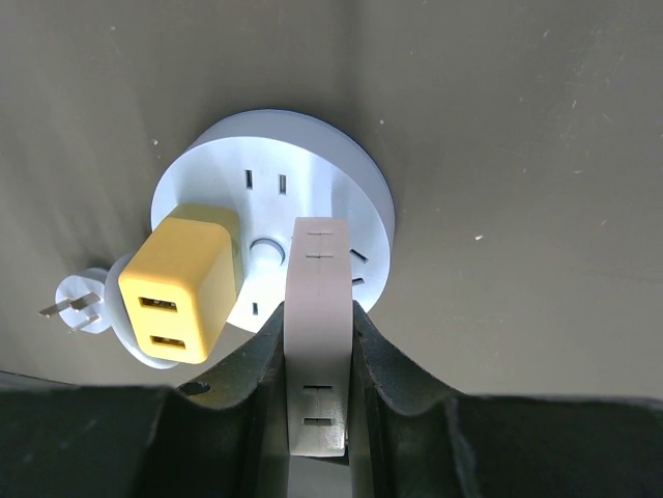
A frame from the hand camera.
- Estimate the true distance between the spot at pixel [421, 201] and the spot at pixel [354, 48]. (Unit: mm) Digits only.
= 66
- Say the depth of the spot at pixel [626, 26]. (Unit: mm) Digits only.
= 123
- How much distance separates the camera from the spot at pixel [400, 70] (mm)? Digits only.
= 143
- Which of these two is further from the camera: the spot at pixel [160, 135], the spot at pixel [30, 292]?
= spot at pixel [30, 292]
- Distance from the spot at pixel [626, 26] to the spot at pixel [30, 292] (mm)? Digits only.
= 340
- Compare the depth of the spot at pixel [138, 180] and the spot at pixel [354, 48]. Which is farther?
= spot at pixel [138, 180]
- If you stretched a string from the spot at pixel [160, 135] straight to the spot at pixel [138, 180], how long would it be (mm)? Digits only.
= 30
